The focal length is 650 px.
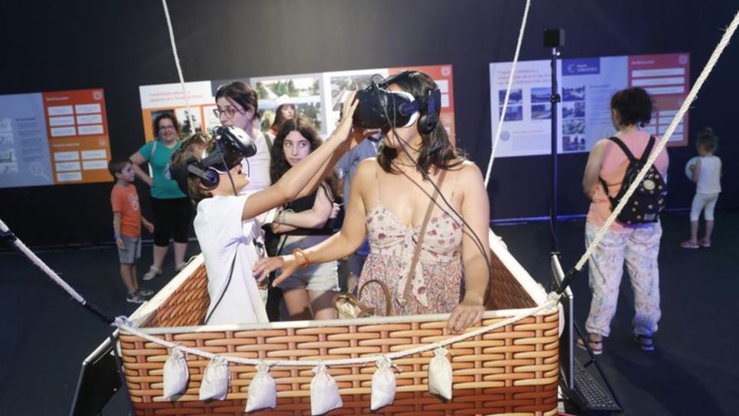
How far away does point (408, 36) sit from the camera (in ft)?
22.1

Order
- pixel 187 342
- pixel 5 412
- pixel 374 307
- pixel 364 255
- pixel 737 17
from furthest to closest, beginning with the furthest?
pixel 364 255
pixel 5 412
pixel 374 307
pixel 187 342
pixel 737 17

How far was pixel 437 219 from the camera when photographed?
5.87ft

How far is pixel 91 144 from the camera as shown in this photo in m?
6.99

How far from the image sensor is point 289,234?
2978 millimetres

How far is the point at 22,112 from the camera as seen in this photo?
6999 millimetres

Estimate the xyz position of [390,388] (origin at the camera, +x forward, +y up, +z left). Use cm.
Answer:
(130, -36, -4)

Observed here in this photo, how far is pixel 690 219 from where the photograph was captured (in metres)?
6.26

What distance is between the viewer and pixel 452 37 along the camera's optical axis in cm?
674

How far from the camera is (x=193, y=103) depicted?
696 centimetres

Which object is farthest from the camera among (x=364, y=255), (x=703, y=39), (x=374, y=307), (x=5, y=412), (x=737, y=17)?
(x=703, y=39)

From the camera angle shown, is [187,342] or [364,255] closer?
[187,342]

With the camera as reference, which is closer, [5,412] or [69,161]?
[5,412]

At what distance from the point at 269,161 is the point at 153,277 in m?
2.92

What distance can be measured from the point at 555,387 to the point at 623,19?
6191mm

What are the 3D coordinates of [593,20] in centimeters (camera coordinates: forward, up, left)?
(671, 191, -228)

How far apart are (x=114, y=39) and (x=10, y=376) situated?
13.7 ft

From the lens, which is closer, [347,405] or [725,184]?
[347,405]

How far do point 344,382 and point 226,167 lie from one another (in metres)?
0.78

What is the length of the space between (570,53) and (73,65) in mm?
5192

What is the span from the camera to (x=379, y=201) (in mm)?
1868

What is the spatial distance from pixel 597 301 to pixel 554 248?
1008 mm

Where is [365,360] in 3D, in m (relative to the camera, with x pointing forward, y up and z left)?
(1.33, -0.31, 0.01)
